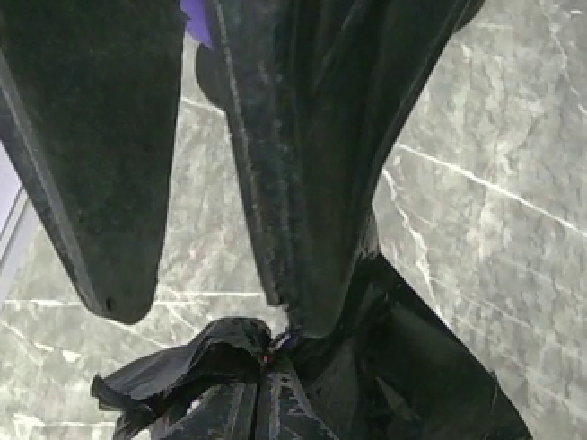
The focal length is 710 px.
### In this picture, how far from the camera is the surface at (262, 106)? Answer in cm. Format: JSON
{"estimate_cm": 9.0}

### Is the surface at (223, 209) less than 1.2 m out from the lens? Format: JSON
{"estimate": true}

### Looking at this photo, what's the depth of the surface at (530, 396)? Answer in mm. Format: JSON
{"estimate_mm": 432}

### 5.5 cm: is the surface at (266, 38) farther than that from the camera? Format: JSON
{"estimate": true}

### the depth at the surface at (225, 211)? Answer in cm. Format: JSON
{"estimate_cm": 57.5}

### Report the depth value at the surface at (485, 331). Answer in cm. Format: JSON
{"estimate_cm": 45.9}

